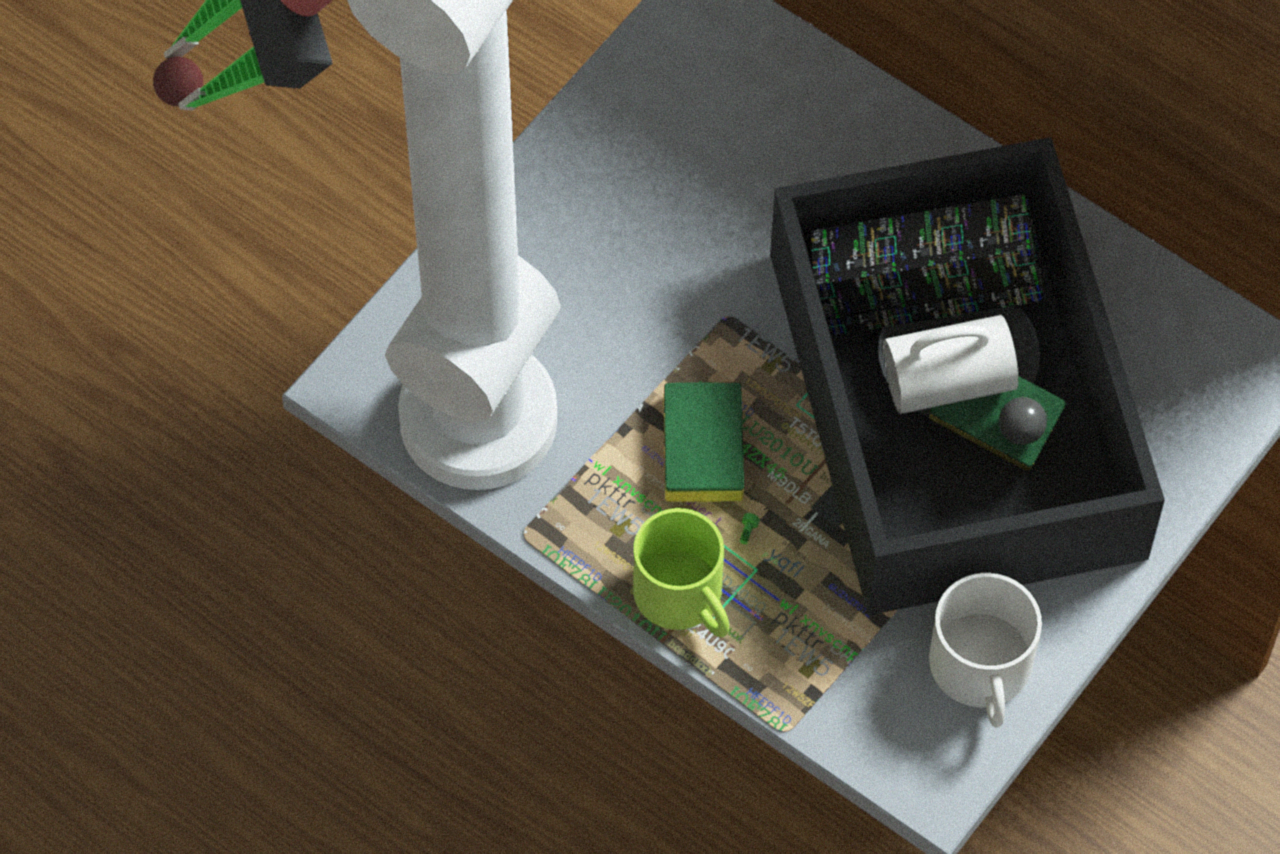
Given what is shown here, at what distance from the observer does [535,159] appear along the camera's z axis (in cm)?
383.1

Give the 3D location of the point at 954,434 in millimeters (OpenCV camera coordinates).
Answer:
(287, 7, 3691)

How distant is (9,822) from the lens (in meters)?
4.411

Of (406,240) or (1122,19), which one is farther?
(406,240)

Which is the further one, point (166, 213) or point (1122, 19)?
point (166, 213)

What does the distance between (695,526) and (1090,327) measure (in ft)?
1.313

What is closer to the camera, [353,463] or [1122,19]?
[1122,19]

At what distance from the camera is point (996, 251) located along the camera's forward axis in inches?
142.93

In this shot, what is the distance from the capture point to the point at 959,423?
362.6 cm

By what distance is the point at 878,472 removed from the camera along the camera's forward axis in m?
3.672

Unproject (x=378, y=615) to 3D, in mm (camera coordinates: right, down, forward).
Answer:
(-292, 211, 4530)

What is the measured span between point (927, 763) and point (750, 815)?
0.895m

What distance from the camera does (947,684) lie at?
140.15 inches

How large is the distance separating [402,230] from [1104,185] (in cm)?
111.4

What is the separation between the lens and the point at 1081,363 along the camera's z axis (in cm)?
369.7

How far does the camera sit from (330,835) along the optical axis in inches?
173.50

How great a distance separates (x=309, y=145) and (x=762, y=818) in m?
1.007
